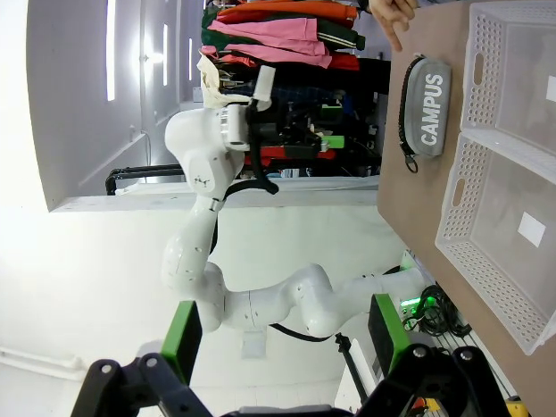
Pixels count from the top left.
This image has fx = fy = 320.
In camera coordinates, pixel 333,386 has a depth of 2.51m.
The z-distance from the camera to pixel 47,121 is 1.60m.
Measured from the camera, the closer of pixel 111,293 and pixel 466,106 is pixel 466,106.
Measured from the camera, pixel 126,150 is 3.02m away.
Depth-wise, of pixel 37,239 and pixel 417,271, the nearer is pixel 417,271.
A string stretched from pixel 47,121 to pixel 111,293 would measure 1.18m.
